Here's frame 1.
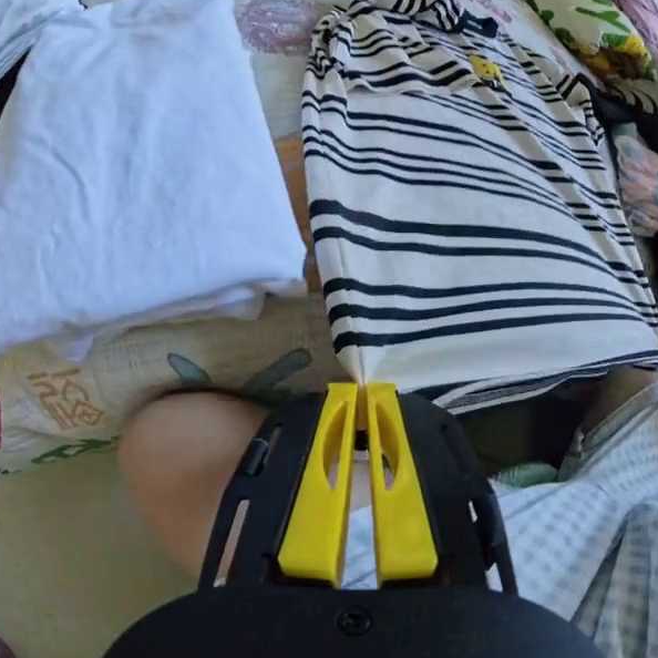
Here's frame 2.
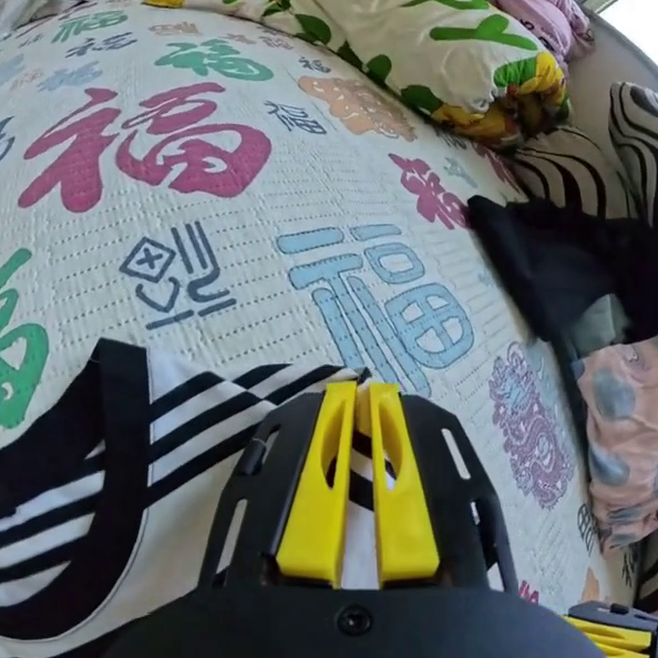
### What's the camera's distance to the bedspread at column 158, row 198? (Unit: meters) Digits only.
0.183

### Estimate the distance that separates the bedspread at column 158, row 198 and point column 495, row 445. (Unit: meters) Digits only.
0.300

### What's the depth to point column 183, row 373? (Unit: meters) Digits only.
0.133

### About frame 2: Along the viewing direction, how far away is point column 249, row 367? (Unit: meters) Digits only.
0.161

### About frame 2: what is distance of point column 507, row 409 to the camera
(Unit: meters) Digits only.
0.232

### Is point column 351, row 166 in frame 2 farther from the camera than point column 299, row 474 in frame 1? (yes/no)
yes

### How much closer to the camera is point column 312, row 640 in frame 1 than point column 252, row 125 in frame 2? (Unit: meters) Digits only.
0.222

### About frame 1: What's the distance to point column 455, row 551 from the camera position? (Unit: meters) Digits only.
0.053

